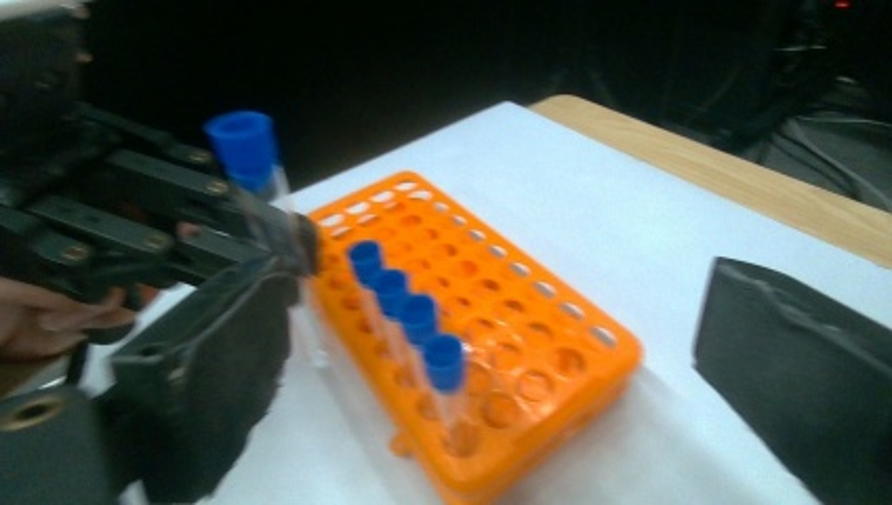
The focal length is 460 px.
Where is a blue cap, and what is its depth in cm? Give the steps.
Pixel: (240, 131)
Opposite edges: (233, 111), (258, 187)
Size in pixels = √((258 - 233)² + (187 - 111)²) = 80 px
Actual size ≈ 2.4 cm
Distance = focal length × actual size / size in pixels = 460 × 2.4 / 80 = 13.8 cm
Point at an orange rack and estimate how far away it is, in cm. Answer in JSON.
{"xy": [552, 352], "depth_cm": 23.9}
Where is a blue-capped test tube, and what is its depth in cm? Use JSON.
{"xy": [419, 322], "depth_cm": 17.0}
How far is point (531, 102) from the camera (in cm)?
158.5
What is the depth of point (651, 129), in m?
0.523
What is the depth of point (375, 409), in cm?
28.1
